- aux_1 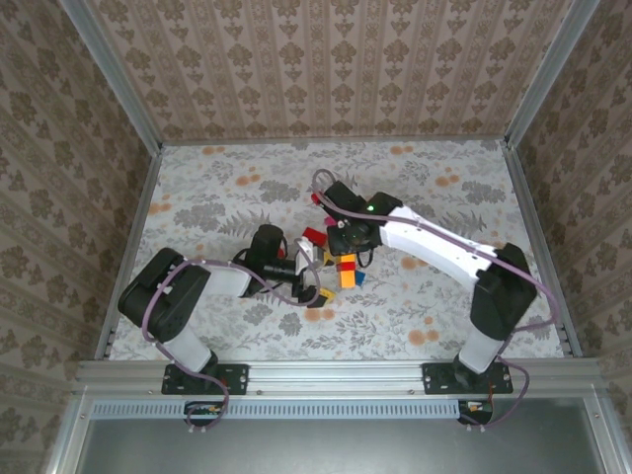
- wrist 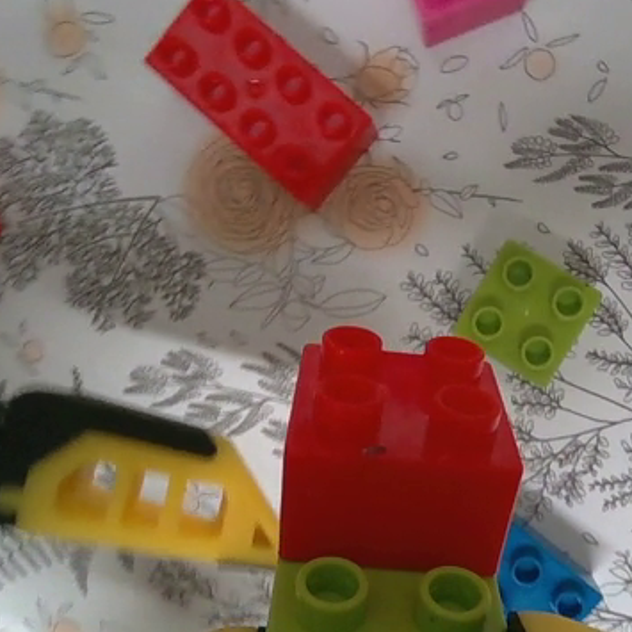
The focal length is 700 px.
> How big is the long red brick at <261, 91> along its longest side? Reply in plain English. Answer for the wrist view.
Best guess, 6.6 cm.
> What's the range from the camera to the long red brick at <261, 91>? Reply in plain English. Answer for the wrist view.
That's 19.9 cm.
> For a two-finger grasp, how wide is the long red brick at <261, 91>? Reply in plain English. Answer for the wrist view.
3.1 cm
